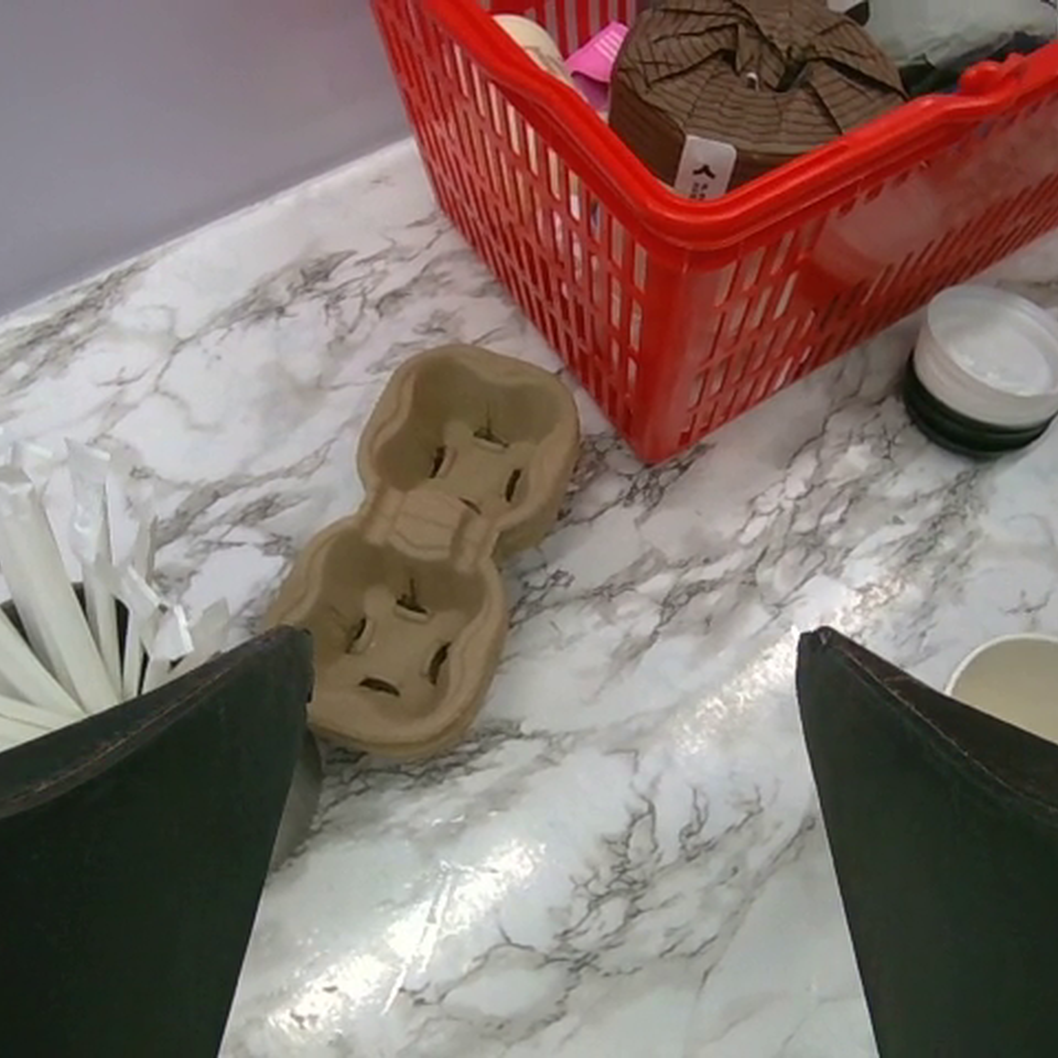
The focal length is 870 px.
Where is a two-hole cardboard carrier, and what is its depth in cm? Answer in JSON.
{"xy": [428, 552], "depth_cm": 42.4}
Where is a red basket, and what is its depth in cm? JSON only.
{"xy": [759, 243], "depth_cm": 31.1}
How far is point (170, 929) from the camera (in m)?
0.100
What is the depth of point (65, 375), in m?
0.543
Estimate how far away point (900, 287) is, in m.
0.503
